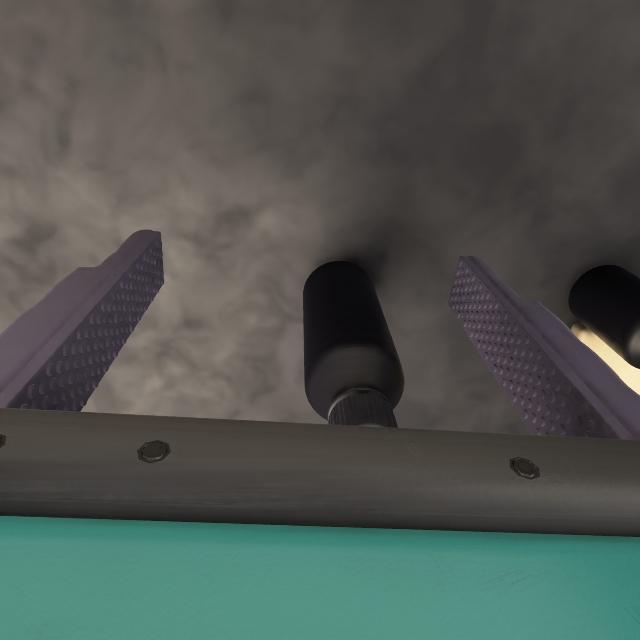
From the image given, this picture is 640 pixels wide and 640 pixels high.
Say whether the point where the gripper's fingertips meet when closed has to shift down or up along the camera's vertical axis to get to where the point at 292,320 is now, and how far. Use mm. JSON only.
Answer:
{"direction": "down", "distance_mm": 23}

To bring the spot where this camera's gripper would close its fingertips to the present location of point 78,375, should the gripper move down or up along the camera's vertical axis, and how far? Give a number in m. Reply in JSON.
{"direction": "down", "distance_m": 0.037}

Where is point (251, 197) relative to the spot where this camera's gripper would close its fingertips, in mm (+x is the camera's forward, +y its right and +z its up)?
(55, -35, 46)

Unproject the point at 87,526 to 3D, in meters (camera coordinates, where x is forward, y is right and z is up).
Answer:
(0.058, -0.029, -0.026)

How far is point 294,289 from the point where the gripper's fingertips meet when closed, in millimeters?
83

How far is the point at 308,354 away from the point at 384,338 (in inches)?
1.36

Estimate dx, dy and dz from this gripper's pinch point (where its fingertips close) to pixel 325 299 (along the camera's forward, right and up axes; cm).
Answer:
(2.9, 0.7, -1.2)

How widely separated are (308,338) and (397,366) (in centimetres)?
4.6

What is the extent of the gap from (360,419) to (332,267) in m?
0.124

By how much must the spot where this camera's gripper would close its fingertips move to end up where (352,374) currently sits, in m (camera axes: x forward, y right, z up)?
(-0.019, 0.017, -0.045)

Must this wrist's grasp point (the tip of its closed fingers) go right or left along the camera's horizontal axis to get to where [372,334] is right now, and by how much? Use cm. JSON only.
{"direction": "right", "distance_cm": 2.6}

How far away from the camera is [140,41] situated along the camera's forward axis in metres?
0.225

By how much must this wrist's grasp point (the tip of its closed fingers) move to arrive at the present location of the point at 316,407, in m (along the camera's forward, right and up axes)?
(-0.006, 0.002, -0.060)

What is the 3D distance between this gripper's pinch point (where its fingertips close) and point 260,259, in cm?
8.0

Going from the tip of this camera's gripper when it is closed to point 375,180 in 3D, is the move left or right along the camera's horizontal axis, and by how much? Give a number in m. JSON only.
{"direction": "right", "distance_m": 0.035}

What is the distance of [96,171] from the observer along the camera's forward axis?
252 mm

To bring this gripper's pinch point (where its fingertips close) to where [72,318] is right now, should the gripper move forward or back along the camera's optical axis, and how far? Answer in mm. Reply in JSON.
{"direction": "back", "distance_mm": 82}

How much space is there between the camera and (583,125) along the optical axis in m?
0.251

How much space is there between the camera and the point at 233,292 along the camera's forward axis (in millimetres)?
289

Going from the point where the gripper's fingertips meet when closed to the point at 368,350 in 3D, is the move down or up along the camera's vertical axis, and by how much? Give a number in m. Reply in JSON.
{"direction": "down", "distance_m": 0.035}
